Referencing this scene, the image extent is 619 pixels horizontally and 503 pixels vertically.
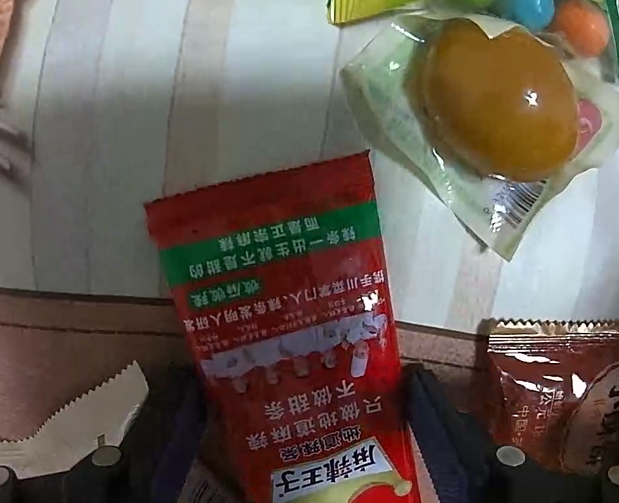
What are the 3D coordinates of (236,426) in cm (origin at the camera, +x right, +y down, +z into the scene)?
(-2.0, 4.9, 10.3)

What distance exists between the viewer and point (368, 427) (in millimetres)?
111

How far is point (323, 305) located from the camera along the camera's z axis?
0.103 meters

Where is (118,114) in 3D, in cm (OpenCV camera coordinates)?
(-5.5, -4.0, 10.2)

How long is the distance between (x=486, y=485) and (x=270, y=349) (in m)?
0.062

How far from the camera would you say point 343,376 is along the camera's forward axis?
107 millimetres

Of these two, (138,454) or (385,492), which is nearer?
(138,454)

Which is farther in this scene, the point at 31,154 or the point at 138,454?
the point at 31,154

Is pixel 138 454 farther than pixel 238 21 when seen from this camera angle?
No

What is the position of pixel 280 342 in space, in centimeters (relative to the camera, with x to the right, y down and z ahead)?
(-0.7, 2.3, 10.2)

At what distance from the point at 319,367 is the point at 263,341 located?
1.7cm

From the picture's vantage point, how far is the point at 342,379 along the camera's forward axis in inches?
4.22

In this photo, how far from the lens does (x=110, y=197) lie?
10.7 cm

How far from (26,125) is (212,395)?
10.2 centimetres

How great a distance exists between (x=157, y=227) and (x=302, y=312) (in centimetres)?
4.2

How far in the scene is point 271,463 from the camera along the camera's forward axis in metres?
0.107

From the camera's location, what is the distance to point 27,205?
4.14 inches

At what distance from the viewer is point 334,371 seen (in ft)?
0.348

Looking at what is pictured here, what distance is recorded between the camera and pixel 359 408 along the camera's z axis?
110mm
